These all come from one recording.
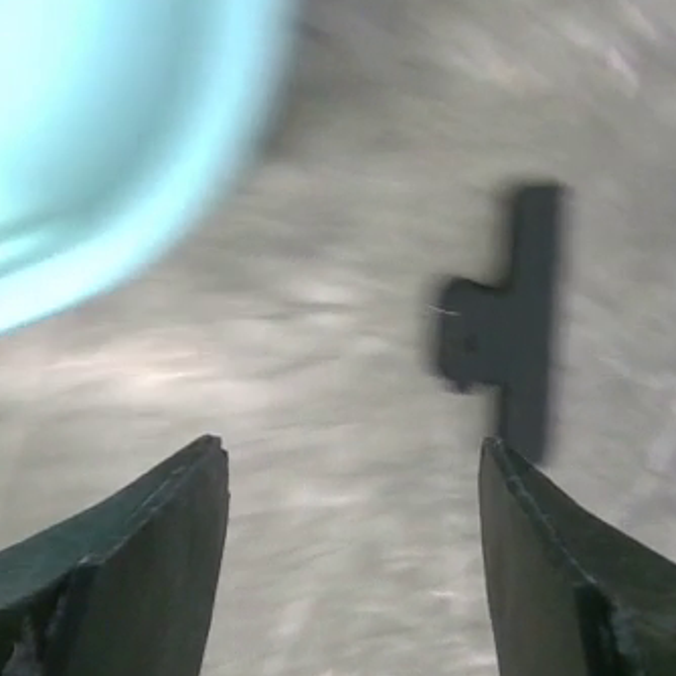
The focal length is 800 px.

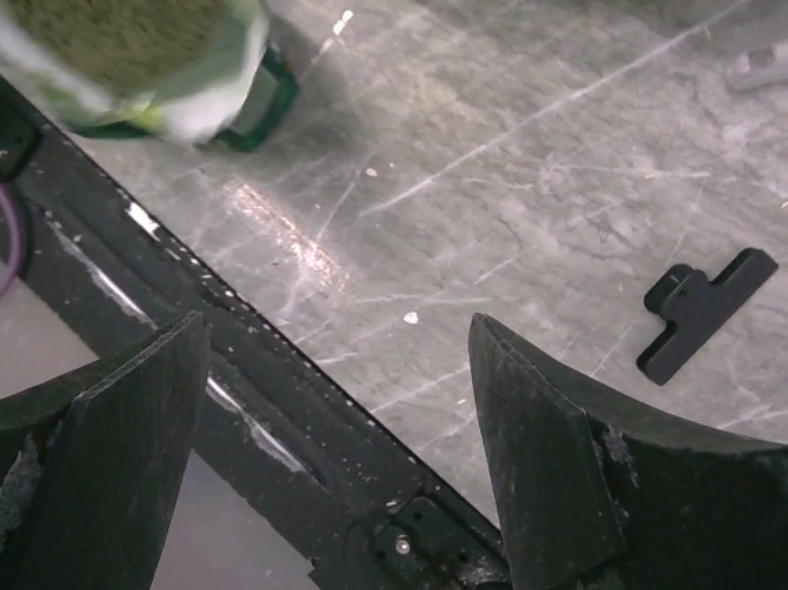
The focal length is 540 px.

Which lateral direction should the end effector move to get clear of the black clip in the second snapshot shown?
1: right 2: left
2
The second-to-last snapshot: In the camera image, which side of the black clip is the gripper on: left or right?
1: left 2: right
1
